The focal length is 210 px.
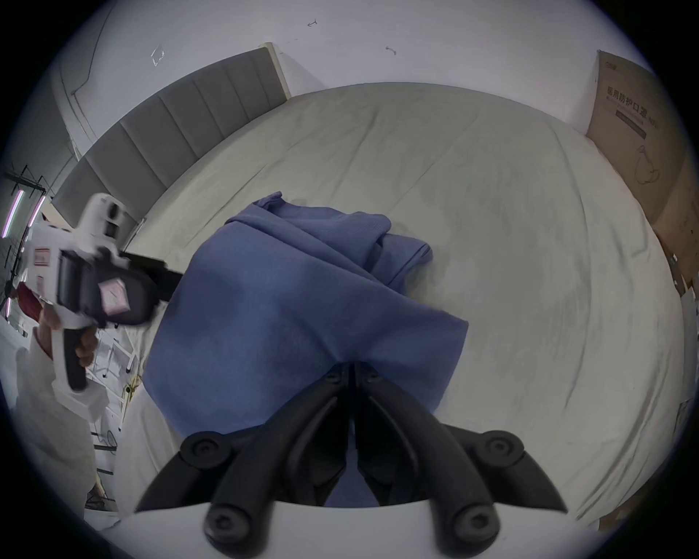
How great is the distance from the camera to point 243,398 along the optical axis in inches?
4.13

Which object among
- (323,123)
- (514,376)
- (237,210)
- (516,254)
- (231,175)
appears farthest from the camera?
(323,123)

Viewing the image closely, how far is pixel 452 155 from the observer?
0.226 m

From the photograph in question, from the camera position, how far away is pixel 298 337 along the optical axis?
0.114 metres

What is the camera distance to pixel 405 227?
0.581 feet

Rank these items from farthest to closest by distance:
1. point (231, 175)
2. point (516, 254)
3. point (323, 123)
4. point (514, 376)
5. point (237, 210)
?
point (323, 123)
point (231, 175)
point (237, 210)
point (516, 254)
point (514, 376)

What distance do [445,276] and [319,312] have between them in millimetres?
98

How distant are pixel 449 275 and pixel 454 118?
0.386 metres

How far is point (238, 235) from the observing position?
13.9cm

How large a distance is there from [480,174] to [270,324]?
0.899ft

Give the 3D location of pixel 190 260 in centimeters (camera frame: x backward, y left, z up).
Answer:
(-22.2, 21.1, 2.6)

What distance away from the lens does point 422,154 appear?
236 mm

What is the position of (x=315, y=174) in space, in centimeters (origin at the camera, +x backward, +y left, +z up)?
(-25.1, 4.5, 14.0)

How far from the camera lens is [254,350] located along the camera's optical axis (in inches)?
4.44

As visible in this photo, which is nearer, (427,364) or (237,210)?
(427,364)

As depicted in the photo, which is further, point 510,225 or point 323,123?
point 323,123

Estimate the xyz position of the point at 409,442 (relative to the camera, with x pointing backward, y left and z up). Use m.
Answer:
(-0.047, -0.018, -0.048)

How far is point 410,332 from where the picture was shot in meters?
0.109

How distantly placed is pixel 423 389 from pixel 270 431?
86 millimetres

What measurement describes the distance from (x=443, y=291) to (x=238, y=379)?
0.153 m

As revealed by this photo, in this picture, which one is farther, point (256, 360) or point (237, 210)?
point (237, 210)

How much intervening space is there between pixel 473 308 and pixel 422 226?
85 millimetres

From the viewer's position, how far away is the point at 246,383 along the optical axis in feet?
0.353
